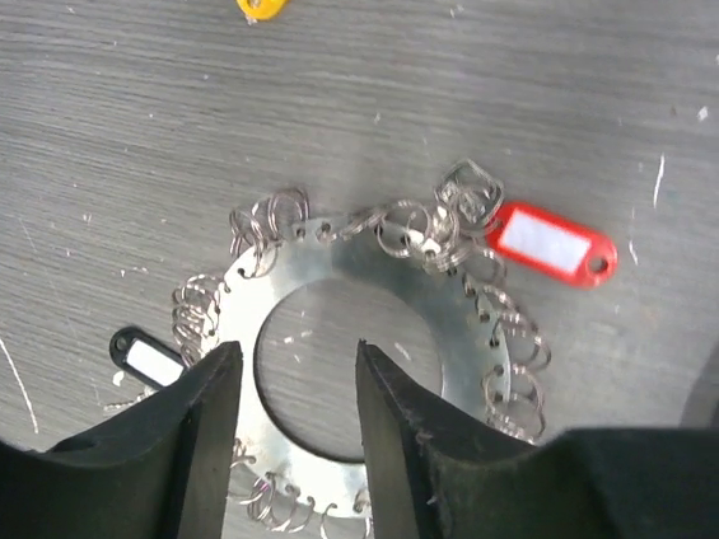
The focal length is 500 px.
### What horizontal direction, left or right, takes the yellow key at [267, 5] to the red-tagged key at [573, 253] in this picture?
right

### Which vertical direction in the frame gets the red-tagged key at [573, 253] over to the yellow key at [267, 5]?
up

